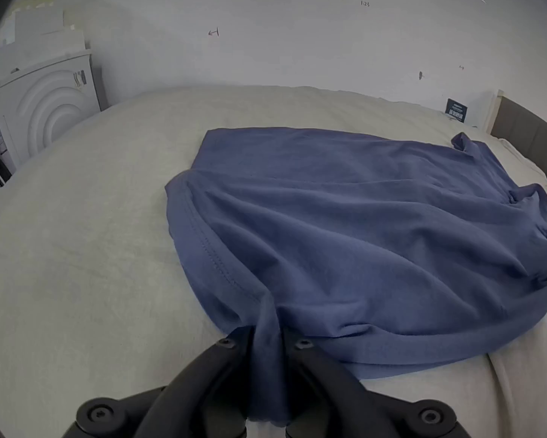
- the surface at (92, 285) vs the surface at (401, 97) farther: surface at (401, 97)
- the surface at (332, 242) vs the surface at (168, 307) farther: surface at (332, 242)
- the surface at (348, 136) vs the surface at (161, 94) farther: surface at (161, 94)
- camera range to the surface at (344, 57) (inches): 30
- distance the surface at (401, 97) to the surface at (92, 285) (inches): 49
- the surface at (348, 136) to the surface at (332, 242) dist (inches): 8
